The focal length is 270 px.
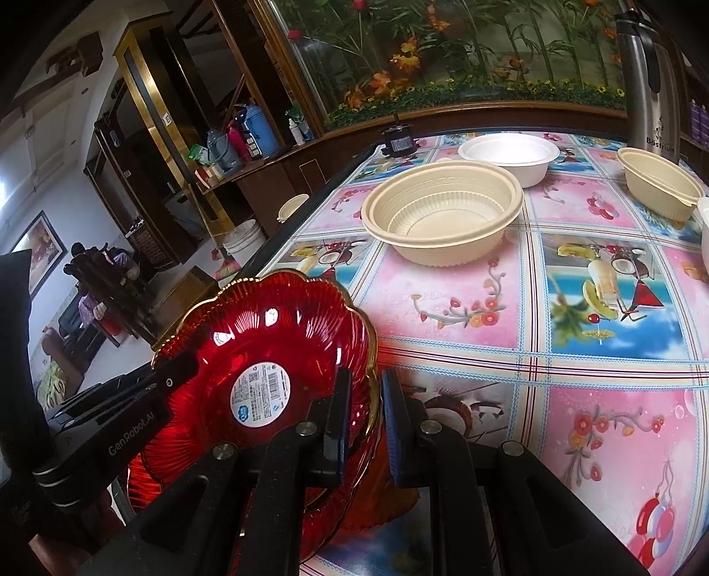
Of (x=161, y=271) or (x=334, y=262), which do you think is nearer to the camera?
(x=334, y=262)

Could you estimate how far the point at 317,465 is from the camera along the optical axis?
2.61 inches

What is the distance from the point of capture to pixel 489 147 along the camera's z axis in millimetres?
298

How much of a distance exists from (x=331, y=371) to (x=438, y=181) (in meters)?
0.225

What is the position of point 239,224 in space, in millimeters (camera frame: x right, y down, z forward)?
(-952, -629, 1917)

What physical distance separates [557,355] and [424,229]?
0.576ft

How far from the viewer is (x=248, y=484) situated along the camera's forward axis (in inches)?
2.39

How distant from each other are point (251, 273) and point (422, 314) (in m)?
0.234

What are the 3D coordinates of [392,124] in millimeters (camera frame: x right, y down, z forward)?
(141, -838, 1061)

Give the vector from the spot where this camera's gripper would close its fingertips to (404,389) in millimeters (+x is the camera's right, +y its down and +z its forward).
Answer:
(24, 14, 27)

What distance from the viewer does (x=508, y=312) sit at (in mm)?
166

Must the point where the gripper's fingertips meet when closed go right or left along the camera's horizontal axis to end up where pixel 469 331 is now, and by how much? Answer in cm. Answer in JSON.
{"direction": "right", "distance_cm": 6.9}

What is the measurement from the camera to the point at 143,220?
9.017ft

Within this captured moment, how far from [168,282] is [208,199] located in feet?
6.105

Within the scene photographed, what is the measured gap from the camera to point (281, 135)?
126.8cm

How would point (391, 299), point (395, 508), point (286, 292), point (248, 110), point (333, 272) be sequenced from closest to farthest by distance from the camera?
point (395, 508), point (286, 292), point (391, 299), point (333, 272), point (248, 110)

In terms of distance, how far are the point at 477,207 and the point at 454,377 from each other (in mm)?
185

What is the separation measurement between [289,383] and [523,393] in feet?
0.452

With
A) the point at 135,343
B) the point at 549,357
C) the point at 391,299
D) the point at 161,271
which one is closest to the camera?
the point at 549,357

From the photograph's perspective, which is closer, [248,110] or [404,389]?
[404,389]

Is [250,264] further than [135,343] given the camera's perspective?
No

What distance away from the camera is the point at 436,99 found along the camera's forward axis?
940 mm

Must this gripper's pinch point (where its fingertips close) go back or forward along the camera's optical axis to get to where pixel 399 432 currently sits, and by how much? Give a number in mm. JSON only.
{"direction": "back", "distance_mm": 53}

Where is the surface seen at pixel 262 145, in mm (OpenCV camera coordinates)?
(-589, -953, 1348)

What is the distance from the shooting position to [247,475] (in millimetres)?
61

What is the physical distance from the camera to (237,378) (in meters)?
0.173

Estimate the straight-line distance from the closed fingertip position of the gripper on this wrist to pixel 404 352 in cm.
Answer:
5.3
